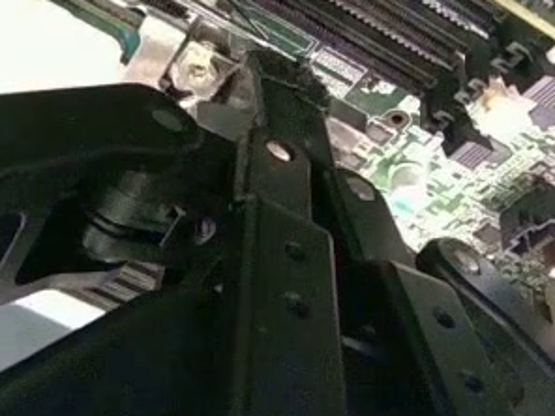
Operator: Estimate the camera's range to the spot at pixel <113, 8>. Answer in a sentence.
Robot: The spot at pixel <113, 8> sits about 149 mm away.
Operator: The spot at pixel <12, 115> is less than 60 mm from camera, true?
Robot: no
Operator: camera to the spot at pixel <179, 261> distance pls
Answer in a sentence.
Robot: I'd say 111 mm.
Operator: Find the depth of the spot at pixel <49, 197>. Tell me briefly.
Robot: 93 mm, roughly.
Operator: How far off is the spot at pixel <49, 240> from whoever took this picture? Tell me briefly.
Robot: 103 mm.
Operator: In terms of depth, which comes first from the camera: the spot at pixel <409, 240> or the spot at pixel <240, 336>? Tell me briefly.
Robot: Should be the spot at pixel <240, 336>.
